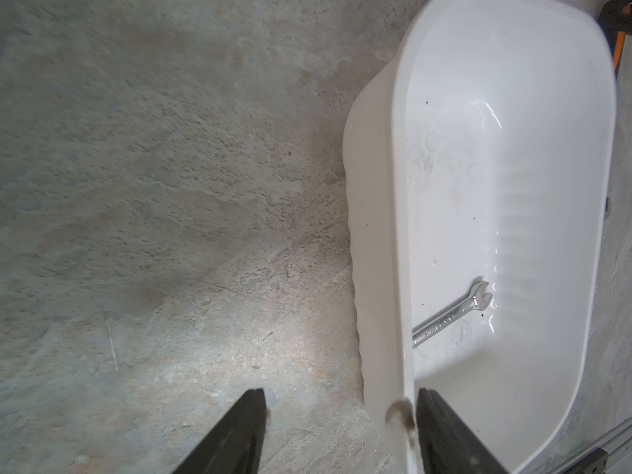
1. Tell me whether the jaws would still fall short of the small silver wrench seen at [478, 298] once pushed 20 cm along their axis. (Y/N)
N.
2. Sideways, where's the small silver wrench seen at [478, 298] compared to the fingertips?
Right 11 cm.
